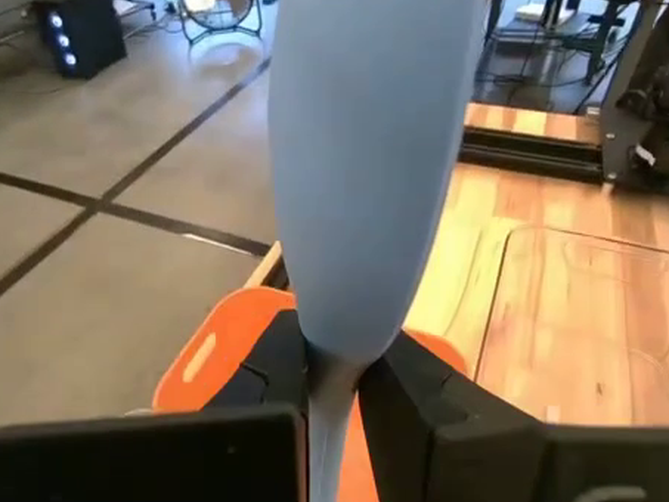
How far into the scene is the bowl @ <213, 347>, counting from the camera? Measure in m. No need to be exact. Digits only.
Answer:
0.4
depth of pixel <77, 205>
Measure in m. No need to be exact. Digits only.
Answer:
2.1
Work out how far the bowl @ <213, 347> is from pixel <364, 120>. Measure in m. No need to be exact. Digits only.
Answer:
0.3
Pixel <476, 191> is less than 0.33 meters from camera, true? Answer yes or no.
Answer:
No
what is distance of pixel <39, 186> to the camera
Measure in m. No need to be exact. Digits only.
Answer:
2.2
Is pixel <12, 276> farther from the camera than pixel <64, 154>? Answer yes or no.
Answer:
No
Ranking pixel <569, 285> and pixel <364, 120> by distance from the camera, which comes out farther?
Answer:
pixel <569, 285>
